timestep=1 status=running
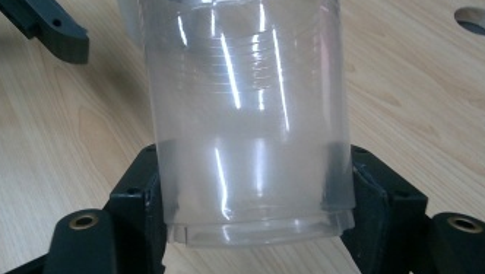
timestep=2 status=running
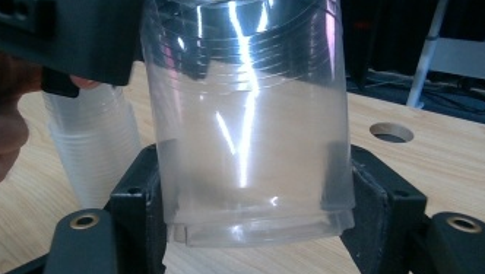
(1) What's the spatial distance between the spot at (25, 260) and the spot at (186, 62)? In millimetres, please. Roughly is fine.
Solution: Somewhere around 264 mm.
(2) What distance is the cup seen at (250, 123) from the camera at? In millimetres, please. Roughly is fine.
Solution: It's roughly 73 mm from the lens.
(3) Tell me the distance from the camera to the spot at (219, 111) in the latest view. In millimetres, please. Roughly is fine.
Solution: 73 mm, roughly.
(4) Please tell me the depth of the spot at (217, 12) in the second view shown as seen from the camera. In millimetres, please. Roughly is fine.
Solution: It's 72 mm away.
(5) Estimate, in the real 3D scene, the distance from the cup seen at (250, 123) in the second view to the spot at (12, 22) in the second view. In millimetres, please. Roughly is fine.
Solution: Roughly 61 mm.
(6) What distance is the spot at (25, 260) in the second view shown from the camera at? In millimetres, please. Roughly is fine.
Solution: Maybe 242 mm.
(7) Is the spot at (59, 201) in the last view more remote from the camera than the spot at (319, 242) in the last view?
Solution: Yes
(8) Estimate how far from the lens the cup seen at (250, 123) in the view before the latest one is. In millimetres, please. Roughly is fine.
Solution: Approximately 75 mm.
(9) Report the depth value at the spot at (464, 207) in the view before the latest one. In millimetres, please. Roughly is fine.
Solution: The spot at (464, 207) in the view before the latest one sits about 228 mm away.
